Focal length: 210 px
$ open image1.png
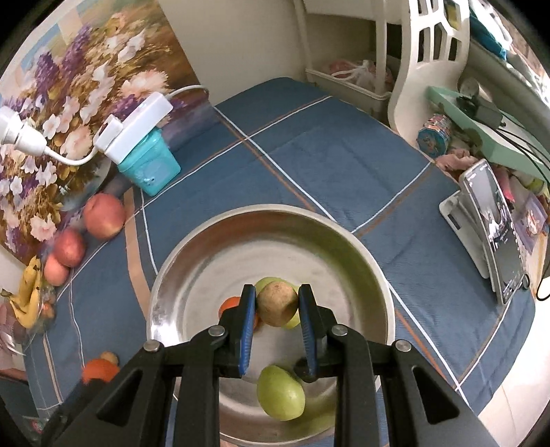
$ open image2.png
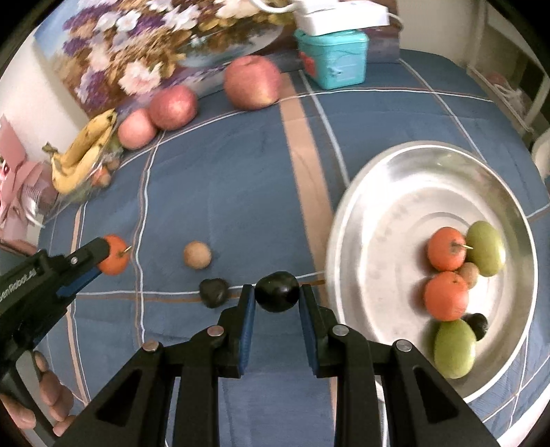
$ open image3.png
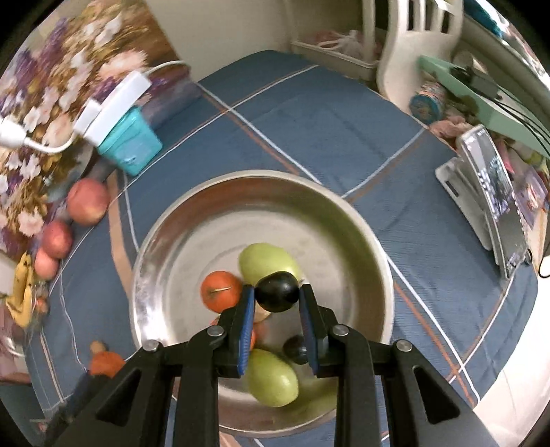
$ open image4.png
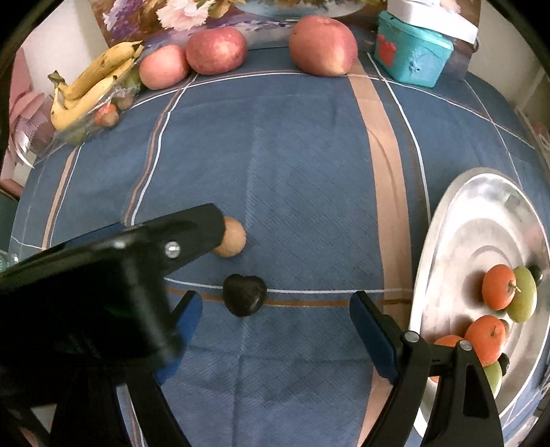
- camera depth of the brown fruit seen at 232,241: 119 mm
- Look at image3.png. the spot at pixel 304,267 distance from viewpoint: 174 mm
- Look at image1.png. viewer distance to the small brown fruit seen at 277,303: 108 mm
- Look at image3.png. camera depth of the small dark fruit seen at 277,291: 109 mm
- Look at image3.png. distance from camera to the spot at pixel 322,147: 217 mm
